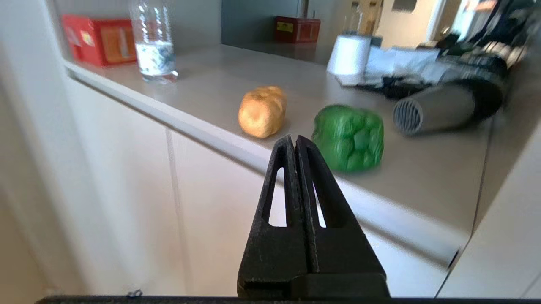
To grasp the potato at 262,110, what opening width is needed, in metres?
Approximately 0.064 metres.

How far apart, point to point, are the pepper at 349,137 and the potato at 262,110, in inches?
Looks like 4.9 inches.

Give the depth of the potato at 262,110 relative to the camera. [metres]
It's 0.355 metres away.

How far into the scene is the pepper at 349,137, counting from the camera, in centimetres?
About 28.5 centimetres from the camera.

